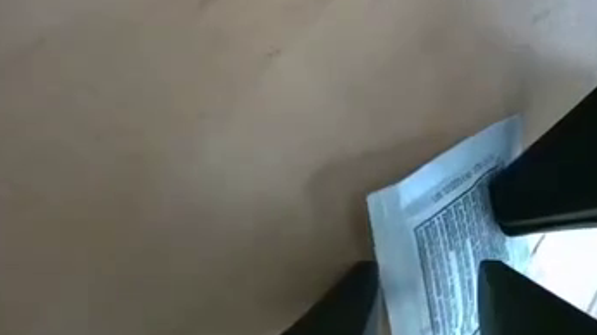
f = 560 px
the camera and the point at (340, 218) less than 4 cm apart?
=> no
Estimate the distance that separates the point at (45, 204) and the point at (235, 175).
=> About 23 mm.
